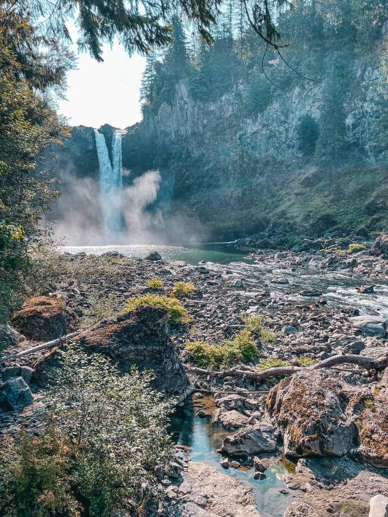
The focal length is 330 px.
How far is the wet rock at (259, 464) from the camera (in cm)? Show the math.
Edges: (256, 456), (256, 471)
True span ≈ 21.7 cm
Apparent span = 471 - 456 = 15 px
Depth = focal length × true span / apparent span = 330 × 21.7 / 15 = 477.4 cm
